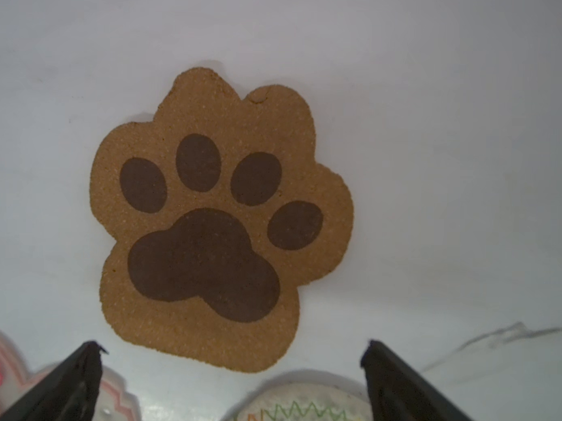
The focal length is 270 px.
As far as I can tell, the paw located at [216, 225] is 4.7 inches from the camera.
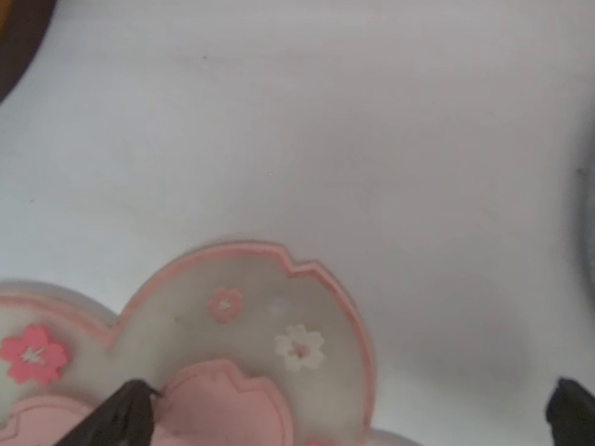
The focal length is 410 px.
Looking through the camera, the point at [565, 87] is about 3.4 inches away.
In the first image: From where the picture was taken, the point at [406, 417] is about 3.3 inches away.
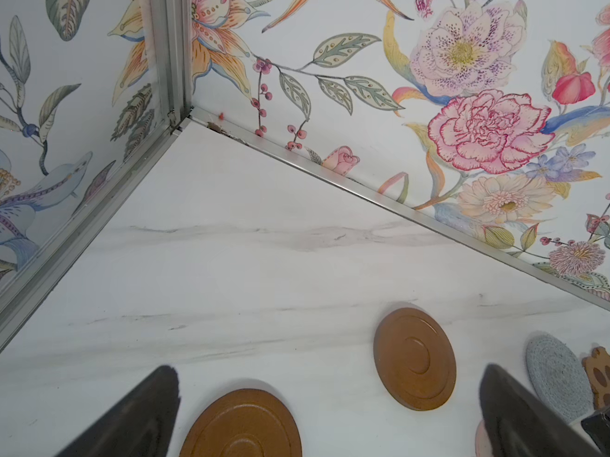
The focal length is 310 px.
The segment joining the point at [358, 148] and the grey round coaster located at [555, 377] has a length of 16.6 inches.
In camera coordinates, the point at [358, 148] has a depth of 19.3 inches.
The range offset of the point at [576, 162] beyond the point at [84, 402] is 4.2 inches.
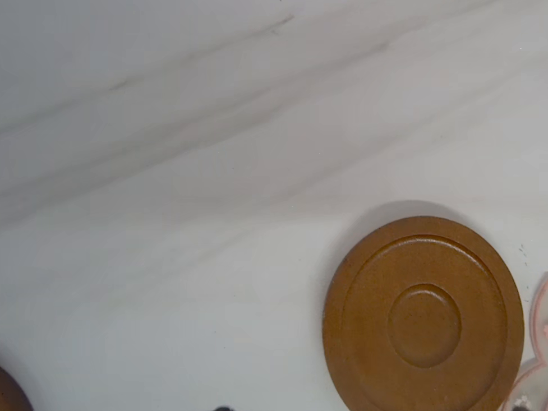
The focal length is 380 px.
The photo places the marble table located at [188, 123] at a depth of 8.7 inches.
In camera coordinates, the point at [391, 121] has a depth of 8.3 inches.
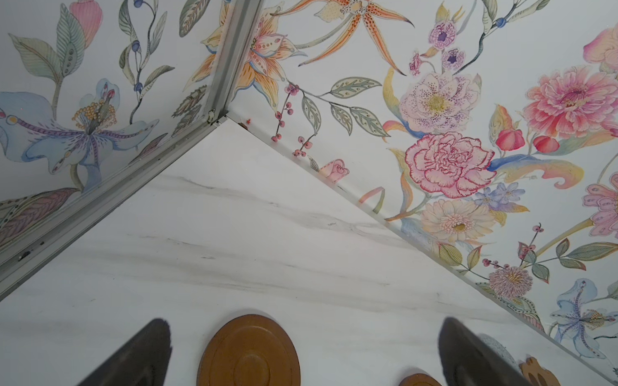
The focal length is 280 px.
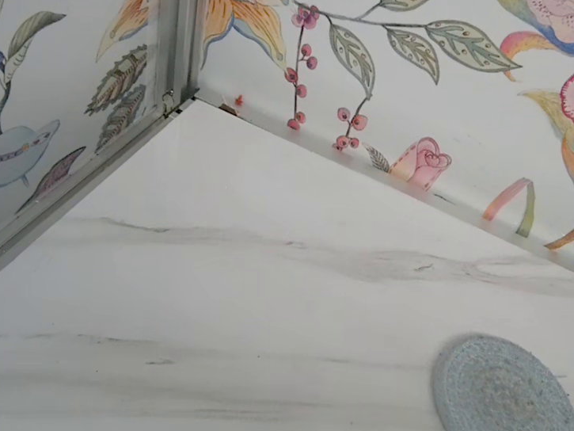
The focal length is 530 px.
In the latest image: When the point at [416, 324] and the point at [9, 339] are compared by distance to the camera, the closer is the point at [9, 339].
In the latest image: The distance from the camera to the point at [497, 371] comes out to 15.2 inches.
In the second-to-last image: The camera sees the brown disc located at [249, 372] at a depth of 11.8 inches.
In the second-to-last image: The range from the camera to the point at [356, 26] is 17.6 inches.
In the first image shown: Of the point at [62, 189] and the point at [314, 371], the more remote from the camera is the point at [314, 371].
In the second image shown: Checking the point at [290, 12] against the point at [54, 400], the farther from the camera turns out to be the point at [54, 400].
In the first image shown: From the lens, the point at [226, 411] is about 5.0 inches away.
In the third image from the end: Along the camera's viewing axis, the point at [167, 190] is 8.6 inches out.
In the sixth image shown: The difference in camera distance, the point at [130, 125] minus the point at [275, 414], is 9.5 inches.
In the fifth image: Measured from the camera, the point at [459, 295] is 22.3 inches away.
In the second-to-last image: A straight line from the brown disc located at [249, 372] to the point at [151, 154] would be 14.1 inches long.
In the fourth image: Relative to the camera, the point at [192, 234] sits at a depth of 8.4 inches.
